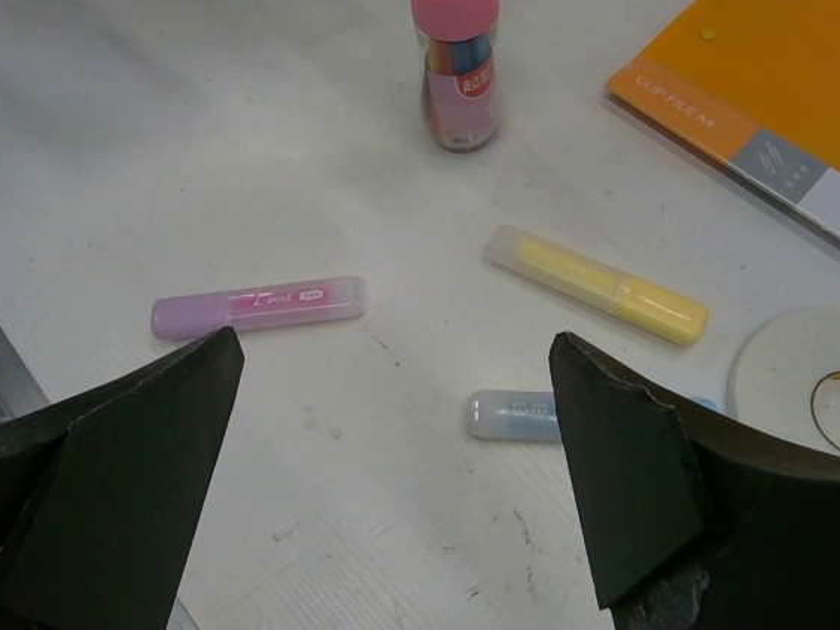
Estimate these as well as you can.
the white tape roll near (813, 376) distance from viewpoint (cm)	28.1
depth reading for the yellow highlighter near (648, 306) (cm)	29.5
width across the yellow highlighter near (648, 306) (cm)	2.1
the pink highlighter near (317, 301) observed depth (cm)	32.0
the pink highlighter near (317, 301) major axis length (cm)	11.9
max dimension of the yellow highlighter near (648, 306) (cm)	12.0
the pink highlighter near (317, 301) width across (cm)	2.2
